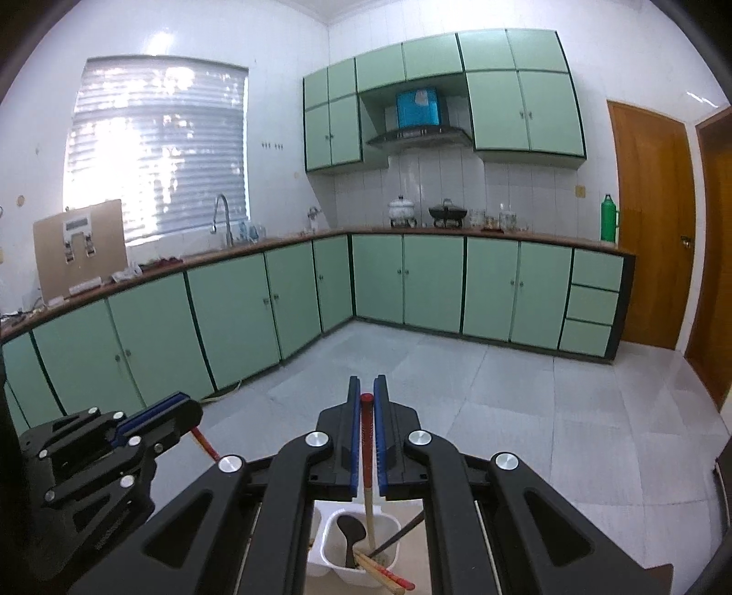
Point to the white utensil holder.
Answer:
(357,556)

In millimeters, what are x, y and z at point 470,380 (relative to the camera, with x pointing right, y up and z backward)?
(598, -391, -1491)

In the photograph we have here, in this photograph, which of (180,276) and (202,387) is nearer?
(180,276)

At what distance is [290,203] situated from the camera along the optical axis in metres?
2.289

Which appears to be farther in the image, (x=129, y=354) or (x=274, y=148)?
(x=274, y=148)

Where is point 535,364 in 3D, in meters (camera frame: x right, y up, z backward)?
(1.086, -0.341, -1.550)

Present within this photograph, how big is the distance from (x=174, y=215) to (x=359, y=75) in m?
1.821

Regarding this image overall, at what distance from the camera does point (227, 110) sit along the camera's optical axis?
1.543m

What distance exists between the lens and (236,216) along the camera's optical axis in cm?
186.8

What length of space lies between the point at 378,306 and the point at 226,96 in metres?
2.150

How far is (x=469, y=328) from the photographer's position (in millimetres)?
1916

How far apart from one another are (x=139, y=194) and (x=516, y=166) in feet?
8.850

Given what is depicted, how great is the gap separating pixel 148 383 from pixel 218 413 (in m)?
0.418

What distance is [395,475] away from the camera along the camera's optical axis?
2.69 inches

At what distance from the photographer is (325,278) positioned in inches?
80.13

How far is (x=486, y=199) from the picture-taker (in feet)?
6.625

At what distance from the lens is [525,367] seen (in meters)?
1.526
